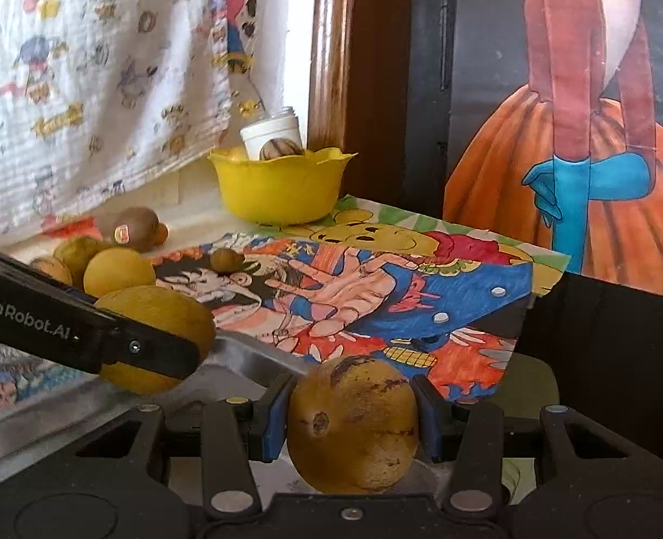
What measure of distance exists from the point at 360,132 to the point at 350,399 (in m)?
0.66

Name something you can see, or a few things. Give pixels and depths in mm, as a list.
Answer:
- tray [21,428]: 156 mm
- patterned cloth [76,46]: 365 mm
- painting [594,155]: 610 mm
- pear [168,311]: 183 mm

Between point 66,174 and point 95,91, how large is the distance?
0.355 ft

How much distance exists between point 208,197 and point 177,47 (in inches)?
9.76

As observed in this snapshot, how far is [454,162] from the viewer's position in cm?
77.2

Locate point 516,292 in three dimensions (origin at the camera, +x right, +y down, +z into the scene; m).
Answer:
(0.139, 0.017, 0.285)

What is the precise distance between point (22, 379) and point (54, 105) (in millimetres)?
344

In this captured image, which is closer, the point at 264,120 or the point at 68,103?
the point at 68,103

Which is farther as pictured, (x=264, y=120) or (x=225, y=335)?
(x=264, y=120)

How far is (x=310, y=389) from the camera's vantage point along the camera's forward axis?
11.1 cm

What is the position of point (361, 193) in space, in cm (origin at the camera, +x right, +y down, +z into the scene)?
(5.4, -13.9, 74.0)

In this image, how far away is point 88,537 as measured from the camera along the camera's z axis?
0.134 ft

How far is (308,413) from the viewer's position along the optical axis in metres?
0.11

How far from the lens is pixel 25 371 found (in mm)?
203

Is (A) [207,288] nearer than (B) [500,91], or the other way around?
(A) [207,288]

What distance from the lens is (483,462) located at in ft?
0.21

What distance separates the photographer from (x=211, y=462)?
6.7 centimetres

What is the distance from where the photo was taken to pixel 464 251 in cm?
48.2
